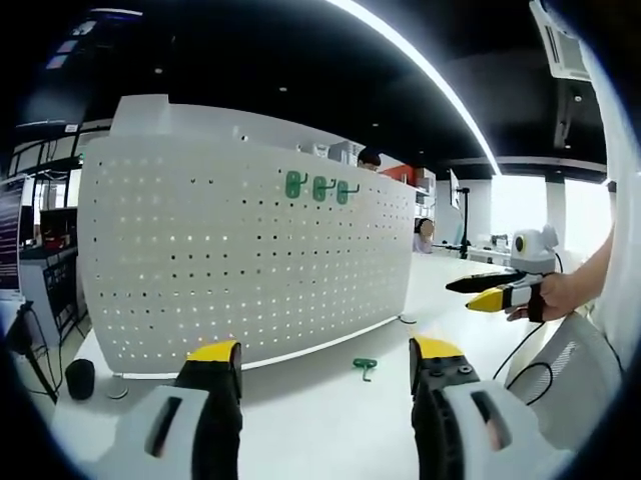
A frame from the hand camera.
true distance pixel column 491, row 190 to pixel column 319, row 188 (cm) ... 551.3
depth offset pixel column 319, row 188 relative to pixel column 242, row 296 (cm) ... 5.6
lens-to-pixel column 392, row 75 distance (cm) ... 190.6
camera depth of pixel column 204, row 163 (cm) ... 24.2
lens-to-pixel column 491, row 190 distance (cm) ... 384.2
distance camera to pixel column 178, row 278 (cm) ... 24.1
distance camera to pixel column 185, row 181 (cm) ... 23.1
